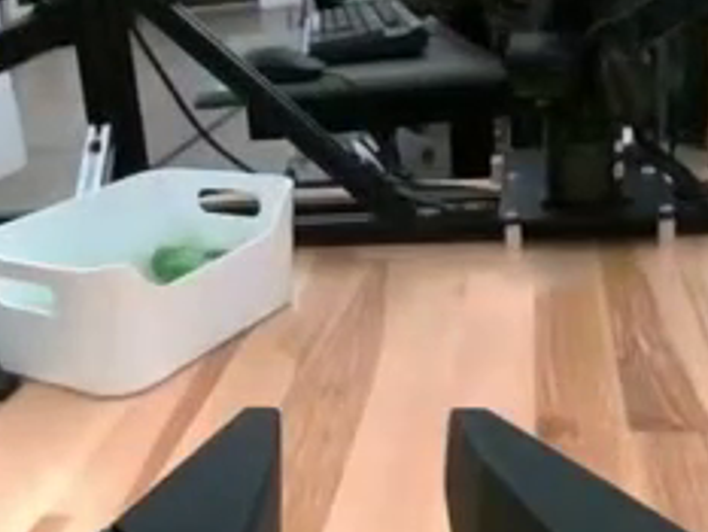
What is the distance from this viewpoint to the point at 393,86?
113.8cm

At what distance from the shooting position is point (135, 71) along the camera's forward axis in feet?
2.55

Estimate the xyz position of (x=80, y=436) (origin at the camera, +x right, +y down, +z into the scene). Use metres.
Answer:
(-0.148, 0.092, 0.519)

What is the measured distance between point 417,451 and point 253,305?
0.20 metres

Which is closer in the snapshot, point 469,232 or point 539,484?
point 539,484

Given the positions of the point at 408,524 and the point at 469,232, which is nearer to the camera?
the point at 408,524

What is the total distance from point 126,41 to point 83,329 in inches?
12.16

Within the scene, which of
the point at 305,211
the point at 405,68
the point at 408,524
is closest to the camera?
the point at 408,524

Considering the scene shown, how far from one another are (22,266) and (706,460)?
14.47 inches

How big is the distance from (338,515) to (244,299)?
22.8 centimetres

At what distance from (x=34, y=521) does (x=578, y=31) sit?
1.579 feet

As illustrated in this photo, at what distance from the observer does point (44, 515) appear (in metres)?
0.45

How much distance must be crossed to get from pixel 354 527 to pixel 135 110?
471mm

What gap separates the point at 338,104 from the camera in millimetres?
1139

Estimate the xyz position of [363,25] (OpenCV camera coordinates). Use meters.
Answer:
(0.009, -0.321, 1.328)

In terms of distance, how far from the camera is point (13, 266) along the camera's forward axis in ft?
1.80

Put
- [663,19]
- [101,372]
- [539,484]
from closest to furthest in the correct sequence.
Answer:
[539,484] → [101,372] → [663,19]

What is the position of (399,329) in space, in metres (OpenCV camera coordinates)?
(0.027, 0.040, 0.622)

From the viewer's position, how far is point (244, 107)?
83.4cm

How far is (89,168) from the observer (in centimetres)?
76.8

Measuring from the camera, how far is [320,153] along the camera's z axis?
772 mm

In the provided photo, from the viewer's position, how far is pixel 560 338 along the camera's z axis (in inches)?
23.22

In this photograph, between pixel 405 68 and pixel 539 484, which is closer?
pixel 539 484
